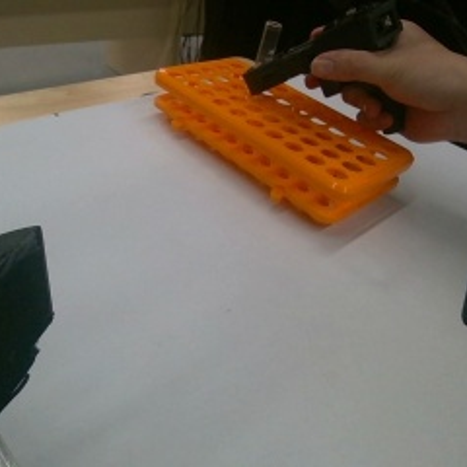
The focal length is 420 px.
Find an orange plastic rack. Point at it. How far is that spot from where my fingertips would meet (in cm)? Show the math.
Where the fingertips would meet: at (249, 241), depth ≈ 11.2 cm
Orange plastic rack: at (327, 164), depth ≈ 34.0 cm
Forward = object depth - fingertip depth = 34.0 - 11.2 = 22.8 cm
Right of the fingertips ≈ 8.4 cm
Down from the fingertips ≈ -5.8 cm
Total distance = sqrt(forward^2 + right^2 + down^2) = sqrt(22.8^2 + 8.4^2 + (-5.8)^2) = 25.0 cm
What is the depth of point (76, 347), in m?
0.235
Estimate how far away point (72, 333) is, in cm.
24.1
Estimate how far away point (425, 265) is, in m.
0.341
